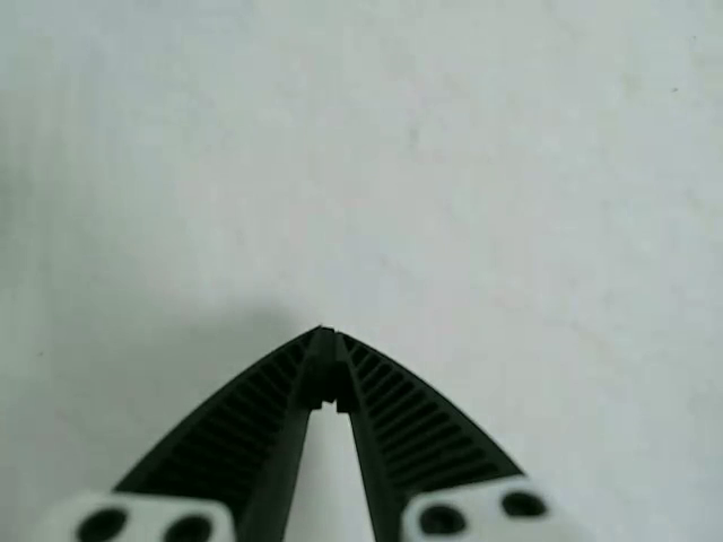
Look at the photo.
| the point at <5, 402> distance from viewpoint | 6.0 in |
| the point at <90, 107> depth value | 6.6 in |
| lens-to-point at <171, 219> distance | 6.3 in |
